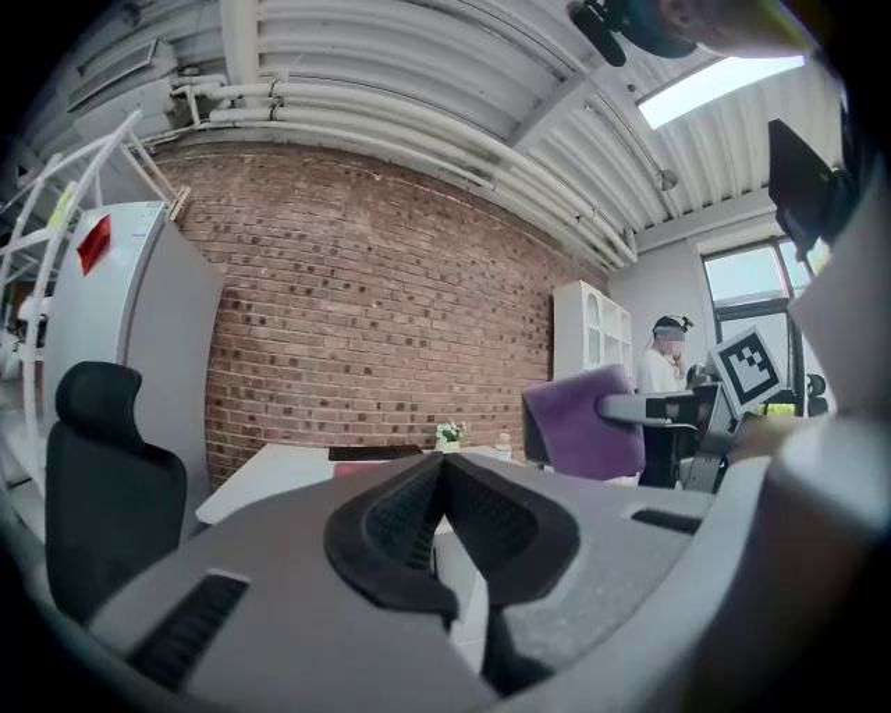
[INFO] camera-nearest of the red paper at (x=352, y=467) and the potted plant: the red paper
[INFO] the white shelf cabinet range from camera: 1366 millimetres
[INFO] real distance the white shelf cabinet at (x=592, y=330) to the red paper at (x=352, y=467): 1722 millimetres
